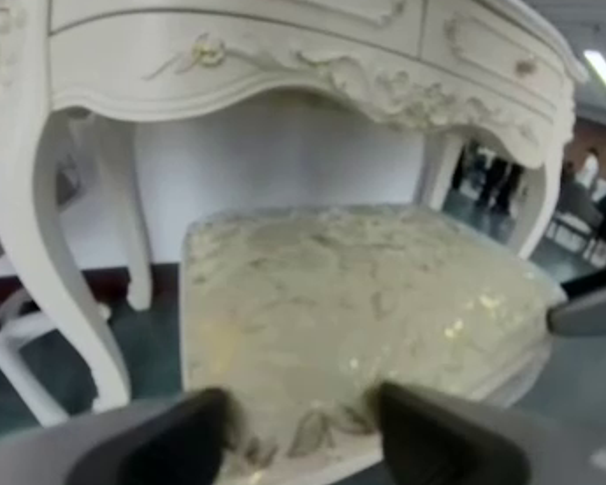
In this image, the depth of the spot at (76,299) is roughly 26.7 cm.
In this image, the depth of the spot at (512,95) is roughly 32.8 cm.
In this image, the depth of the spot at (225,115) is roughly 61.3 cm.
In this image, the depth of the spot at (304,195) is roughly 77.8 cm.
In this image, the depth of the spot at (85,294) is roughly 29.1 cm.
In this image, the depth of the spot at (101,65) is roughly 17.5 cm.
The depth at the spot at (150,352) is 55.5 cm.
The real-world distance between the spot at (76,299) and the spot at (150,352) is approximately 35.7 cm.
